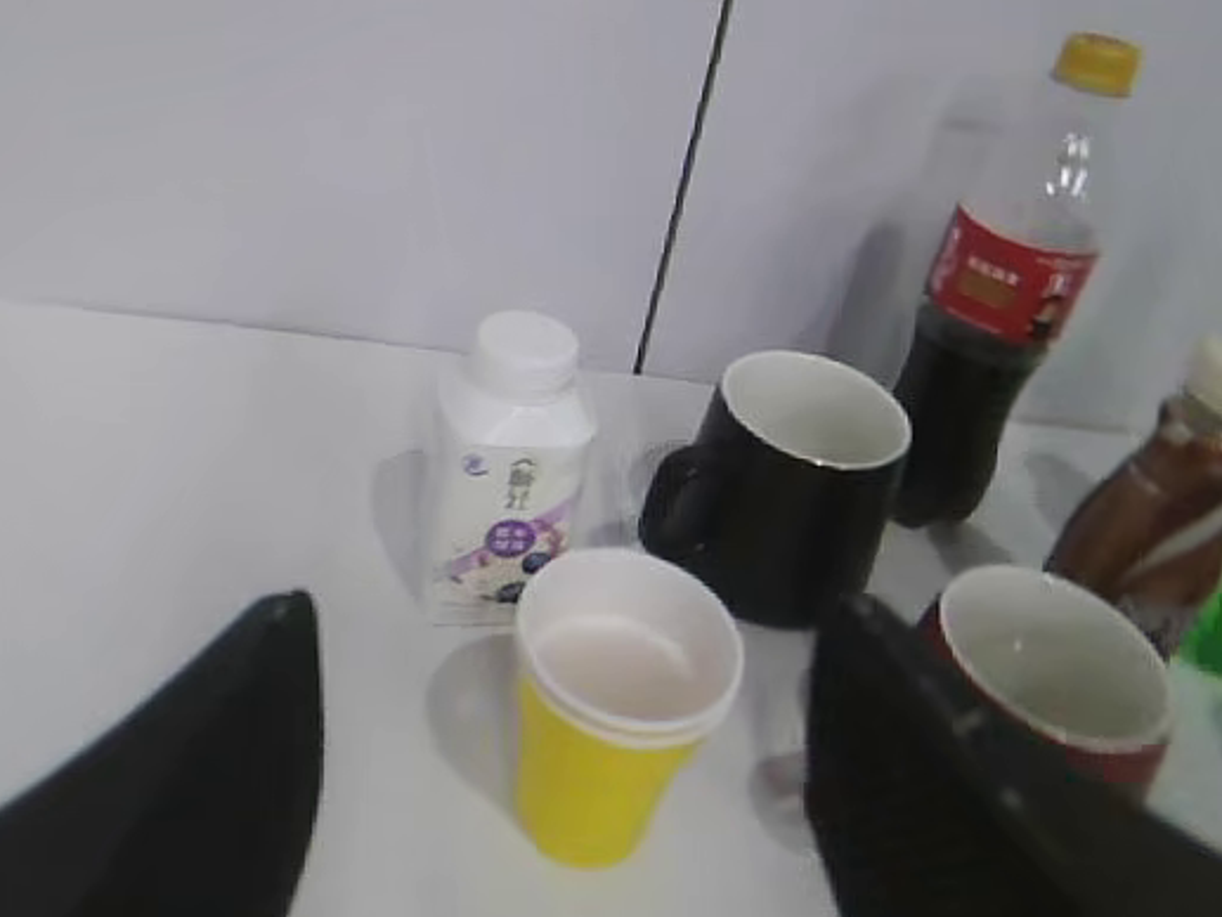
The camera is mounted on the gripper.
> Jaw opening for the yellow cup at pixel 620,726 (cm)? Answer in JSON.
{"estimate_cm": 6.5}
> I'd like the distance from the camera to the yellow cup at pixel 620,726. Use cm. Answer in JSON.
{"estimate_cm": 33.5}
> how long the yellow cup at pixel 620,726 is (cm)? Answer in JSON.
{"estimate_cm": 9.8}
